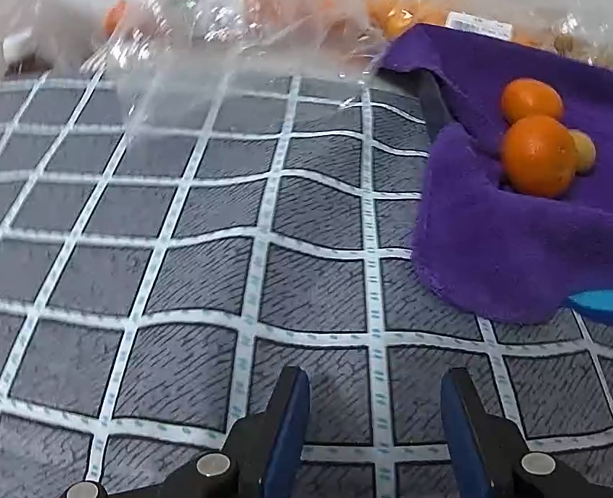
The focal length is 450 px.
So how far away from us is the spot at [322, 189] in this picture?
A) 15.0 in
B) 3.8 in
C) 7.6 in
C

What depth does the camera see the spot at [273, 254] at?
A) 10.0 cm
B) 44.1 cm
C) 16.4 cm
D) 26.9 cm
C

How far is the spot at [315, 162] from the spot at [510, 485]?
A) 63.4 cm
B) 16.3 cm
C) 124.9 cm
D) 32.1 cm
B

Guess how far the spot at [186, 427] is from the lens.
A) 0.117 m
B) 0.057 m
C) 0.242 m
A

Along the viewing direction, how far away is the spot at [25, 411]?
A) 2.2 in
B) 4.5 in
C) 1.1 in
B

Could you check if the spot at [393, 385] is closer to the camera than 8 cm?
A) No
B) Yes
A

